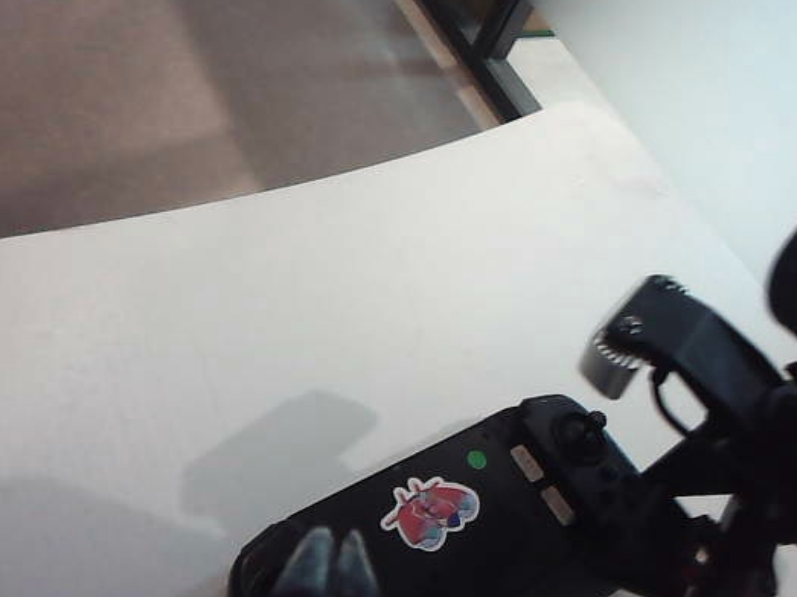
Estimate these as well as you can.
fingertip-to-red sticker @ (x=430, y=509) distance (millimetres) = 249
